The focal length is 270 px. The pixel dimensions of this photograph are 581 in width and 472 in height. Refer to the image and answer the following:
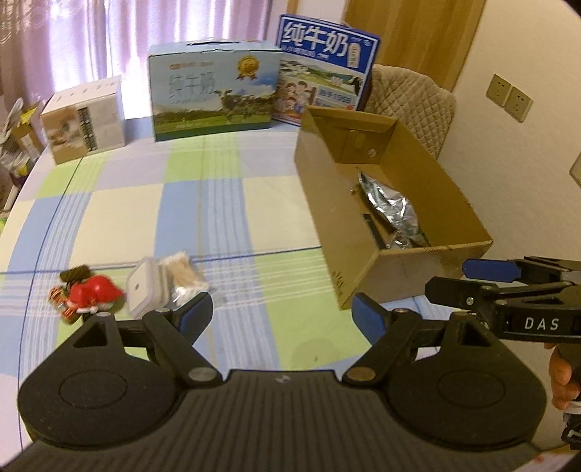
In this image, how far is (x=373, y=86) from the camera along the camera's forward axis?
2.042ft

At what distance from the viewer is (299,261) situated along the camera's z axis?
39.2 centimetres

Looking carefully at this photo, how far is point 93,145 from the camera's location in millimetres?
459

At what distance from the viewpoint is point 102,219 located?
379 millimetres

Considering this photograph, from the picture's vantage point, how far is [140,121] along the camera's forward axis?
57.7 centimetres

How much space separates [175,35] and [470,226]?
1485 mm

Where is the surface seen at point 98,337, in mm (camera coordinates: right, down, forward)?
(-66, 38, 75)

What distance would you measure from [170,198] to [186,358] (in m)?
0.411

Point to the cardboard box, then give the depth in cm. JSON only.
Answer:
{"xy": [366, 269], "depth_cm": 27.8}

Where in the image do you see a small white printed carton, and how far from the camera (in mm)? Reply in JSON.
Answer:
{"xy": [86, 118], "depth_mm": 405}

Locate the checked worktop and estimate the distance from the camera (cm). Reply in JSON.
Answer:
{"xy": [225, 203], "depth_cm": 44.5}

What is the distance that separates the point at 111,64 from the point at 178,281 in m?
1.377

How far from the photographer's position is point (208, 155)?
20.59 inches

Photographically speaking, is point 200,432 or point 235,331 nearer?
point 200,432

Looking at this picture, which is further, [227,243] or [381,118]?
[381,118]

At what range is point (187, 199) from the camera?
43.6cm

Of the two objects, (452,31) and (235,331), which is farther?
(452,31)

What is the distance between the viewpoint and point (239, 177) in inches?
19.32

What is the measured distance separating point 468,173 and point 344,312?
0.767 meters

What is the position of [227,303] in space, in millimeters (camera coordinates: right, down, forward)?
(-71, 93, 332)
